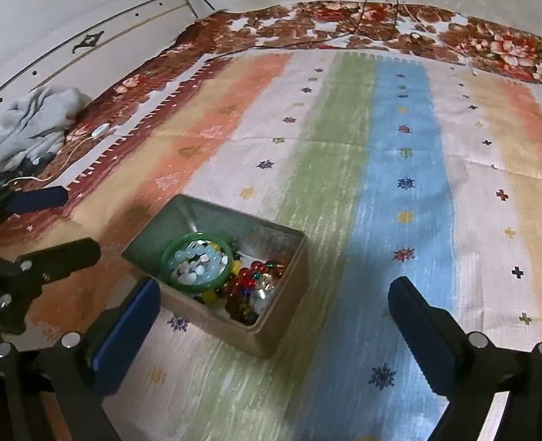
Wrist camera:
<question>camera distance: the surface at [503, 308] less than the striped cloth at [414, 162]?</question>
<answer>yes</answer>
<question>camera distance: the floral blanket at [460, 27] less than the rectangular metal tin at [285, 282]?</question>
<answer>no</answer>
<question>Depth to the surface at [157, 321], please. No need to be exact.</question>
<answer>roughly 26 cm</answer>
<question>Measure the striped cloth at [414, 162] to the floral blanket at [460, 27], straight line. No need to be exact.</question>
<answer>roughly 74 cm</answer>
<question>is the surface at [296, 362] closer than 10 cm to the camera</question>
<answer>no</answer>
